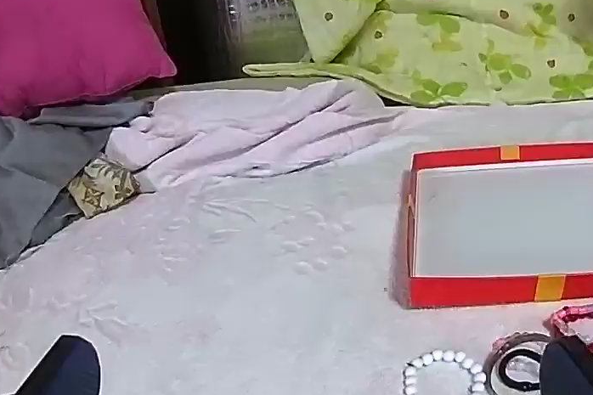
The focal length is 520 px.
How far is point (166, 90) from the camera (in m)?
0.999
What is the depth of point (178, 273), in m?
0.563
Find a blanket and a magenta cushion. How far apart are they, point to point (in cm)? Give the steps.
Blanket: at (195, 134), depth ≈ 83.0 cm
Magenta cushion: at (63, 31), depth ≈ 85.8 cm
Offset in the image plane ≈ 34.3 cm
Depth offset = 85.8 - 83.0 = 2.8 cm
Straight-line distance = sqrt(offset in the image plane^2 + depth offset^2) = sqrt(34.3^2 + 2.8^2) = 34.4 cm
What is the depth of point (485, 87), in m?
0.920
